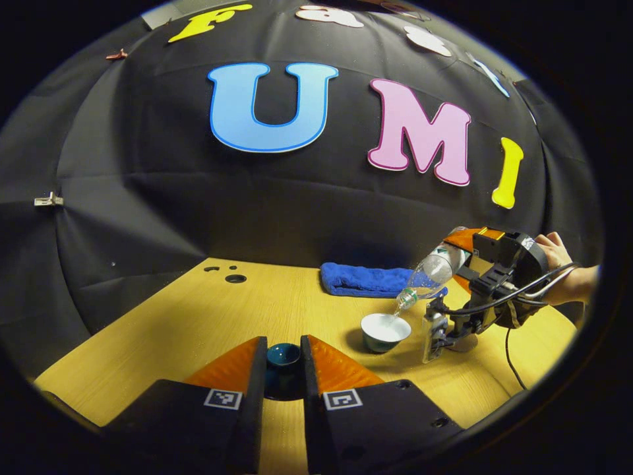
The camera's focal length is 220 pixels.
How far back from the lens is the surface at 215,340? (in cm)
Answer:
25.7 centimetres.
What depth does the camera see the white-lined teacup at pixel 386,329 at? (in cm)
Answer:
29.6 centimetres.
Would the dark teal teacup lid at pixel 283,355 be more than 7.6 centimetres from the camera in this shot? (Y/N)
Answer:
Y.
depth check: the wooden table at pixel 186,330 vs the folded blue towel at pixel 361,280, which is farther
Answer:
The folded blue towel.
between the surface at 233,354 and the surface at 461,215 which is further from camera
Answer:
The surface at 461,215.
Next, the distance between the folded blue towel at pixel 361,280 and the white-lined teacup at pixel 386,329. (in cm)
Answer:
26.0 centimetres.
What depth would a depth sensor at the camera report for the surface at 255,93? (in cm)
Answer:
38.9 centimetres.
